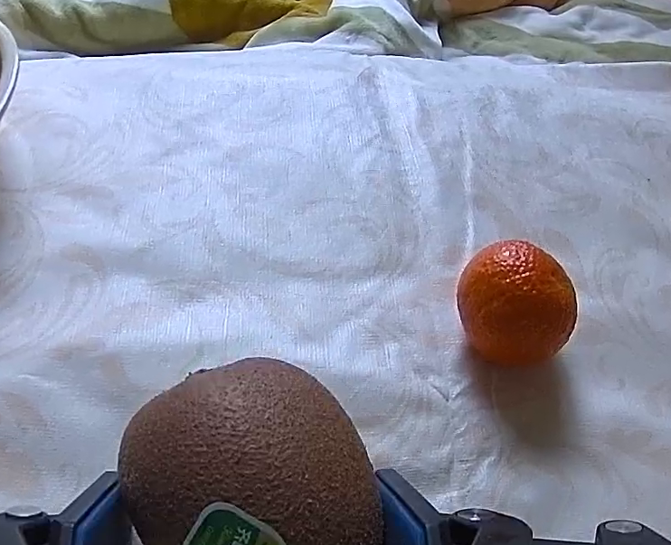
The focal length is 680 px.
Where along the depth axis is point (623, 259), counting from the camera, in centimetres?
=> 23.1
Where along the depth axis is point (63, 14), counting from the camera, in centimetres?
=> 61.5
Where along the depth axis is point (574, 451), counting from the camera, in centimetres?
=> 17.6
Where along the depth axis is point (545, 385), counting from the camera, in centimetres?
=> 19.0
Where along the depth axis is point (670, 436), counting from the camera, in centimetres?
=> 18.3
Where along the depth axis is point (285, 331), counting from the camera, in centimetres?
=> 19.3
